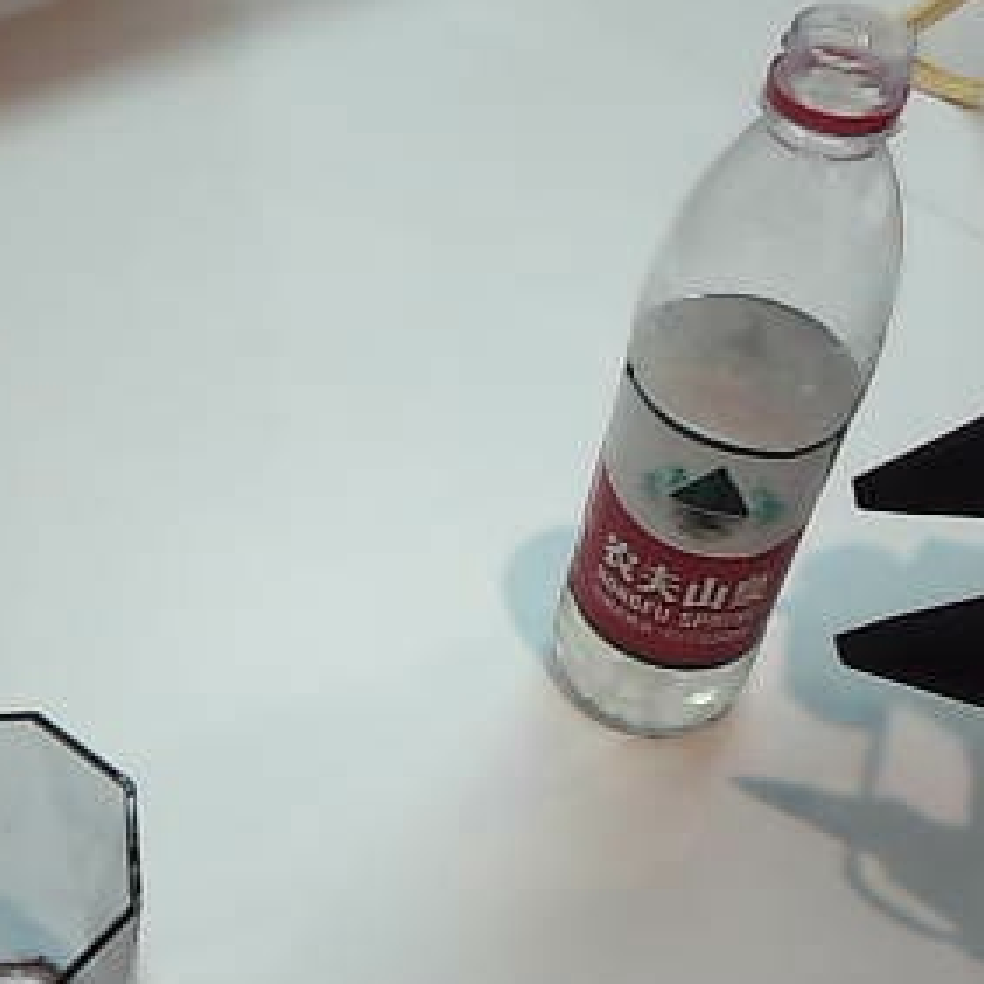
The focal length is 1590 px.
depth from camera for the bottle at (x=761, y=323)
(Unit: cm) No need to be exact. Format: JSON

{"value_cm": 39}

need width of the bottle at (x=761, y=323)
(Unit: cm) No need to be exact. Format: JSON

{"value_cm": 6}

